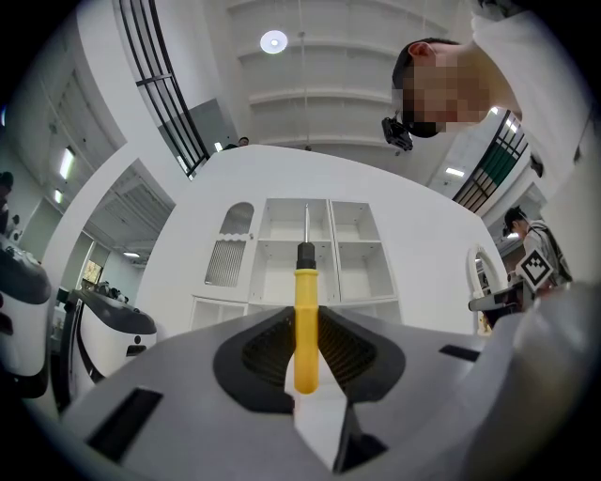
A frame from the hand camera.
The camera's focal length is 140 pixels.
- pixel (333,265) distance from lens: 66.6 centimeters.
- pixel (178,176) distance from lens: 143.5 centimeters.
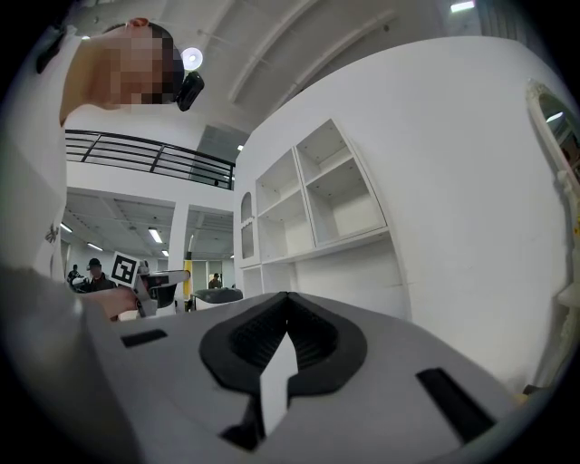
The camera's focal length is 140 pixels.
- pixel (317,262) distance from lens: 86.7 centimeters.
- pixel (227,280) distance from lens: 633.5 centimeters.
